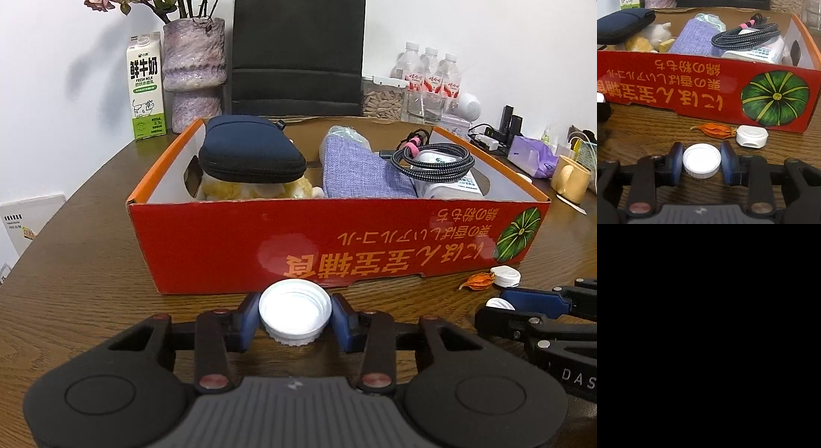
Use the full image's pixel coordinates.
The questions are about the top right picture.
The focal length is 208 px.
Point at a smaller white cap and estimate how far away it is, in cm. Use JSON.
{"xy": [701, 160], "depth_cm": 12.9}
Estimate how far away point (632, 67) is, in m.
0.20
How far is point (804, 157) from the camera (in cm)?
16.7
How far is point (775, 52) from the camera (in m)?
0.23
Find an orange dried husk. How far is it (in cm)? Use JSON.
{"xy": [716, 129], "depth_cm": 18.9}
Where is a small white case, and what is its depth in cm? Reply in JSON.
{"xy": [752, 136], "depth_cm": 17.2}
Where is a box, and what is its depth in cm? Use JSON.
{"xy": [701, 86], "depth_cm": 18.8}
